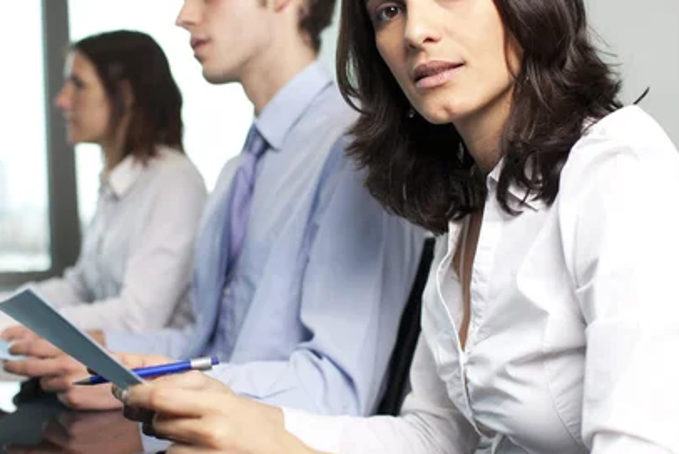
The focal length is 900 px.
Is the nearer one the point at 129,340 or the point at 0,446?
the point at 0,446

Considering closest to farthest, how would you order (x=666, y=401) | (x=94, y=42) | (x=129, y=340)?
1. (x=666, y=401)
2. (x=129, y=340)
3. (x=94, y=42)

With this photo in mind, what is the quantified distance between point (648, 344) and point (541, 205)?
0.77 feet

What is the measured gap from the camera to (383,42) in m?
1.08

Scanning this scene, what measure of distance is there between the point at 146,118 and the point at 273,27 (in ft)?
3.62

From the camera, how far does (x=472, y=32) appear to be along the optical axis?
0.99 metres

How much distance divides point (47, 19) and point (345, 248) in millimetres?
3898

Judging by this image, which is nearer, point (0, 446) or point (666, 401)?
point (666, 401)

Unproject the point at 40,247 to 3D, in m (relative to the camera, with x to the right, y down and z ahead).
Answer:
(-1.61, 0.11, 4.82)

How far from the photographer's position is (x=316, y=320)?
1.34 m

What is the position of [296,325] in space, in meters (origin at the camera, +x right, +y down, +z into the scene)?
(-0.07, 0.16, 1.45)

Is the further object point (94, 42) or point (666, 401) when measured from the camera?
point (94, 42)

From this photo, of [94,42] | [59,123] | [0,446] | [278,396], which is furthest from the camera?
[59,123]

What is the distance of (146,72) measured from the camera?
2.86 metres

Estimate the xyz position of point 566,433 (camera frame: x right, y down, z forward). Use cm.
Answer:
(21, 19, 87)

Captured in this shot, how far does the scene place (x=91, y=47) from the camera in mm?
2906

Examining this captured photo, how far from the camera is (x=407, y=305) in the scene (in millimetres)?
1370

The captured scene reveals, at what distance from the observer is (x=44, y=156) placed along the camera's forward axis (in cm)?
478

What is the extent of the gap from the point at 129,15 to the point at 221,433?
4.63 meters

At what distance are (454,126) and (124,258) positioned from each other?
5.31 feet

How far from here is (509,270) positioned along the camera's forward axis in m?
0.93

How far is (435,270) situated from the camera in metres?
1.12

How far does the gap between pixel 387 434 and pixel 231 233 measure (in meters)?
0.72
